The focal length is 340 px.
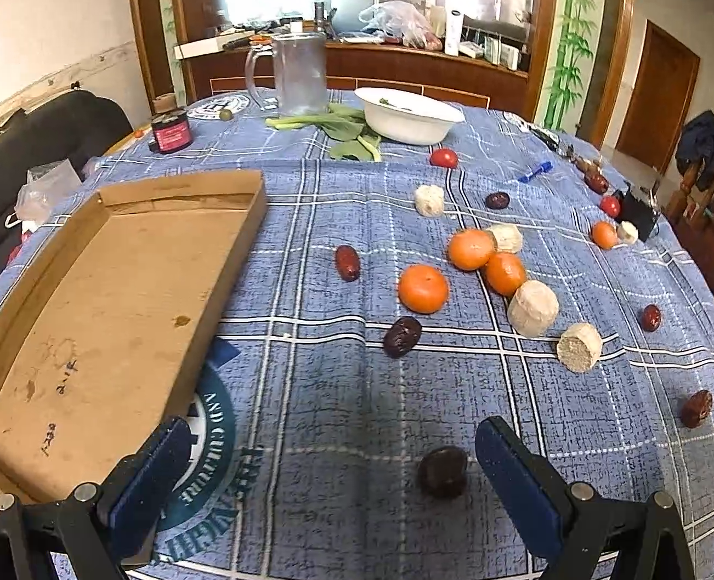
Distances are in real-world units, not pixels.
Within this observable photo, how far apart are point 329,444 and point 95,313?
20.8cm

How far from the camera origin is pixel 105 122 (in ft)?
3.023

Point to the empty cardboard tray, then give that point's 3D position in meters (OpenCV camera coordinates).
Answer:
(111,323), at (-0.181, 0.021, 0.200)

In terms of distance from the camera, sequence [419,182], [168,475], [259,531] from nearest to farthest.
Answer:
[168,475] → [259,531] → [419,182]

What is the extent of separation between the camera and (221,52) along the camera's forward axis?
35.31 inches

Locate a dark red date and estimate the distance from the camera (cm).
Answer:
[443,472], 13.7 cm

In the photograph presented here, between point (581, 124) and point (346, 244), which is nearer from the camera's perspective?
point (346, 244)

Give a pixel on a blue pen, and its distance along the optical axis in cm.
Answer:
[536,171], 40.0 cm

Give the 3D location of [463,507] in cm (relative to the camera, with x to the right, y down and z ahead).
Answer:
(5.6, 10.7, 13.8)

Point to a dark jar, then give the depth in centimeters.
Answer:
(171, 134), 40.0 centimeters

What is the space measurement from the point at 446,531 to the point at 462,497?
0.066ft

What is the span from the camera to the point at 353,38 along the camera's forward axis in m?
0.841

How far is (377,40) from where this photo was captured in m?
0.814

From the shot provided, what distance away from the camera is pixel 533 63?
2.353 ft

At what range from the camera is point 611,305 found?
24.4 centimetres

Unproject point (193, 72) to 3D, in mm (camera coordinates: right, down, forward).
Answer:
(-613, -872, 1004)

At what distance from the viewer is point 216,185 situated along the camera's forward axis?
283 millimetres

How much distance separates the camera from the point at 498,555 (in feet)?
0.387

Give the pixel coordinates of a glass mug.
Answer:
(300, 74)

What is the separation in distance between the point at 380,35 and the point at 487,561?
123.9cm

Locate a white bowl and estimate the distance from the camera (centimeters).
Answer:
[407, 115], 36.9 centimeters

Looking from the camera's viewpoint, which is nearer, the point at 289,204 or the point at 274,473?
the point at 274,473

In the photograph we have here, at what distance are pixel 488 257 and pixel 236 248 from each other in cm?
18.1
